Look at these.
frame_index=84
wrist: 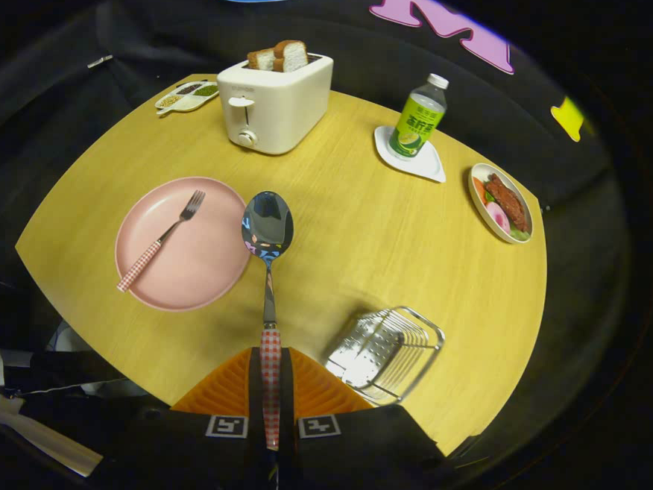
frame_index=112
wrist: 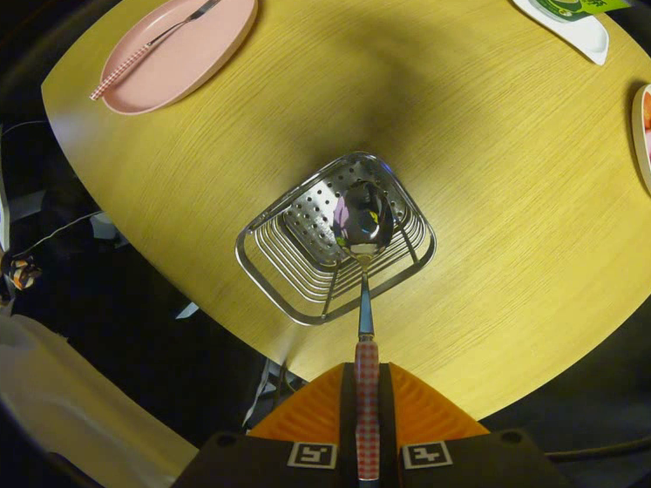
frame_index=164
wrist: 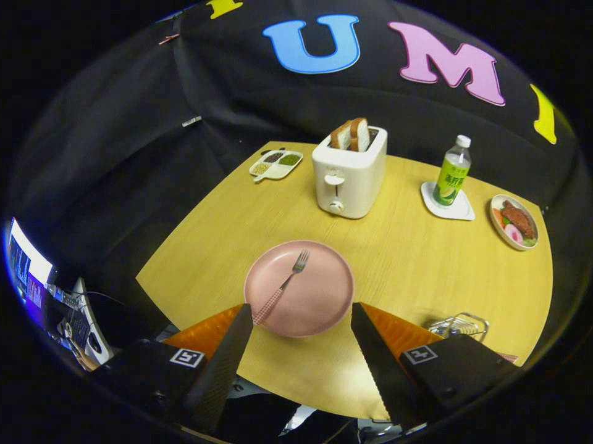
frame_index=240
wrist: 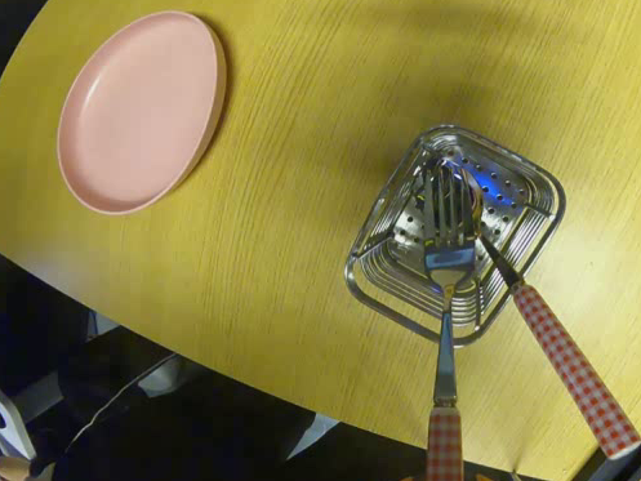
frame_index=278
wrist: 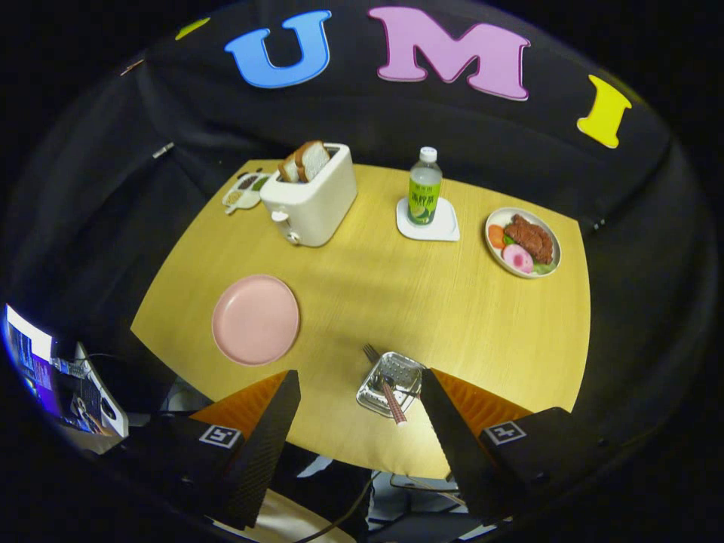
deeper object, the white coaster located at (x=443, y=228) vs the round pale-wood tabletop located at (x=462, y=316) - The white coaster.
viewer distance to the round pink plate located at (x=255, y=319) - 45.8 cm.
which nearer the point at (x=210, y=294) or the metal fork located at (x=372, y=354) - The metal fork located at (x=372, y=354).
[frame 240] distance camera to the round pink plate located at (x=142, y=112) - 34.1 cm.
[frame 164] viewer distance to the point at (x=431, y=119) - 44.6 cm.
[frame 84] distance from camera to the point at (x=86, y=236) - 26.0 cm.
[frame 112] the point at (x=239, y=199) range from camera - 24.8 cm.
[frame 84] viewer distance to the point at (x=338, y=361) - 26.5 cm.
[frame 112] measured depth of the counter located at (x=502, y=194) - 21.1 cm.
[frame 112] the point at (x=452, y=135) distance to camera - 20.4 cm.
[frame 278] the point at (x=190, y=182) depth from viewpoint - 87.5 cm.
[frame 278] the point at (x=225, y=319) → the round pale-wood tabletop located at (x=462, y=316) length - 47.7 cm.
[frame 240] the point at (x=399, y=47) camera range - 27.0 cm.
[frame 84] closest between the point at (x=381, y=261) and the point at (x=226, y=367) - The point at (x=226, y=367).
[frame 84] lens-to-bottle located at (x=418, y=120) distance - 32.2 cm.
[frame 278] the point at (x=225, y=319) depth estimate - 45.7 cm.
